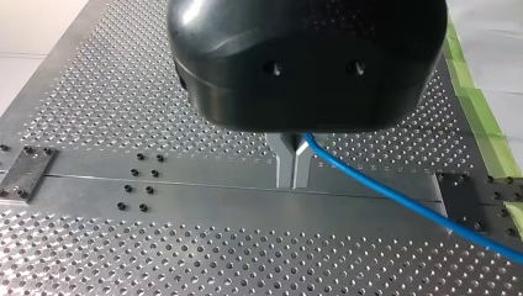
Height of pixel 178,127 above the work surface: 0.0 inches.
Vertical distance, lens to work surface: 17.3 inches.
